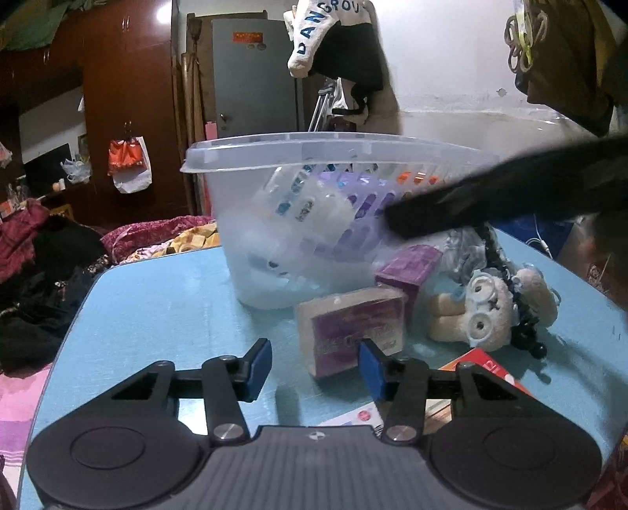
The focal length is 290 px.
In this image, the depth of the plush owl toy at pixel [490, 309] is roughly 0.16 meters.
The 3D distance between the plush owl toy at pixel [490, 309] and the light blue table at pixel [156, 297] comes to 0.27 meters.
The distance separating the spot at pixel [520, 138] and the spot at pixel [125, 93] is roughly 2.44 meters.
